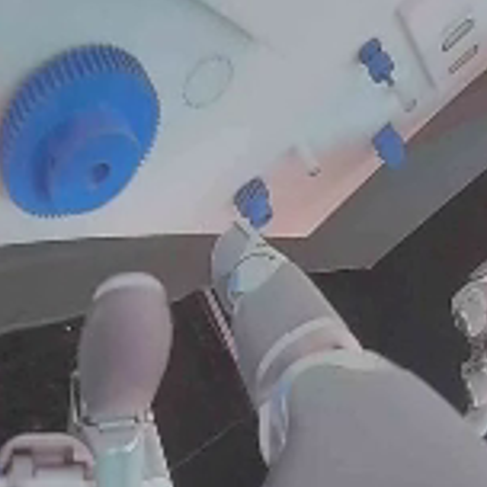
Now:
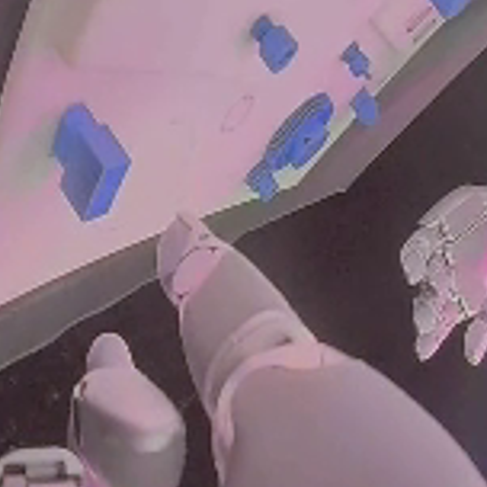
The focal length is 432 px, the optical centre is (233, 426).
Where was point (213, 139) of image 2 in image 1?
[176, 110]
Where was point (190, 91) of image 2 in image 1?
[123, 6]
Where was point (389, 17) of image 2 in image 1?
[420, 14]
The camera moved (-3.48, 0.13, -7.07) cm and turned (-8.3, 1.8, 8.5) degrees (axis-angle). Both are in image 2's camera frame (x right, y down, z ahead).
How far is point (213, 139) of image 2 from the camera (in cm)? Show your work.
In image 1: (176, 110)
Lens distortion: too large to triangulate
Estimated depth ~ 21.6 cm
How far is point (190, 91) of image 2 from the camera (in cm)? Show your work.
In image 1: (123, 6)
Lens distortion: too large to triangulate
Estimated depth ~ 16.0 cm
